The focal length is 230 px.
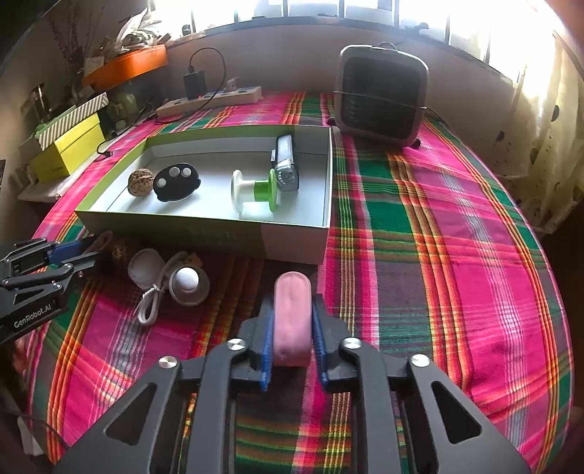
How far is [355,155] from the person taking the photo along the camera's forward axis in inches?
9.43

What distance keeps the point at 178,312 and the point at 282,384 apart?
77 millimetres

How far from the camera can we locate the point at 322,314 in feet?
0.323

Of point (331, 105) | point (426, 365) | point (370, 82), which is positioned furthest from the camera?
point (331, 105)

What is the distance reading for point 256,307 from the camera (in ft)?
0.422

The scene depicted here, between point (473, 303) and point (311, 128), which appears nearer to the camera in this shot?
point (473, 303)

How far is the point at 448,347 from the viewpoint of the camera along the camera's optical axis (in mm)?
103

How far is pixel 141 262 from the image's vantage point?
0.129 meters

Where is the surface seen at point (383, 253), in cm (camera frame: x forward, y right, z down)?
(15.1, 6.6, 0.6)

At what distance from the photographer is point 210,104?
40.0cm

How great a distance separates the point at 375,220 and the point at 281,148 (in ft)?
0.345

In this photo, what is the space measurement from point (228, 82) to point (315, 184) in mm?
409

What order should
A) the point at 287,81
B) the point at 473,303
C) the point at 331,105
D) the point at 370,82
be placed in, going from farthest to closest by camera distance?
1. the point at 287,81
2. the point at 331,105
3. the point at 370,82
4. the point at 473,303

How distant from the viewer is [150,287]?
0.127 meters

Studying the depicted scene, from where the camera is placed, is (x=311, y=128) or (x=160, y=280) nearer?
(x=160, y=280)

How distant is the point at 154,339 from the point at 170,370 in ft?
0.226

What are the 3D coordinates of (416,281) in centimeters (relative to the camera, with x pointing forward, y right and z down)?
(13.5, 8.7, 2.5)

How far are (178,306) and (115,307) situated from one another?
0.058m

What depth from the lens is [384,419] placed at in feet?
0.139

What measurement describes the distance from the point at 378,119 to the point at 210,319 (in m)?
0.275

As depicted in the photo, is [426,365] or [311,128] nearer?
[426,365]

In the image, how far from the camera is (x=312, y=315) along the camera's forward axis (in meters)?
0.104

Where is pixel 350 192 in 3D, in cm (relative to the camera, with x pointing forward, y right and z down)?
(19.4, 5.4, -4.7)
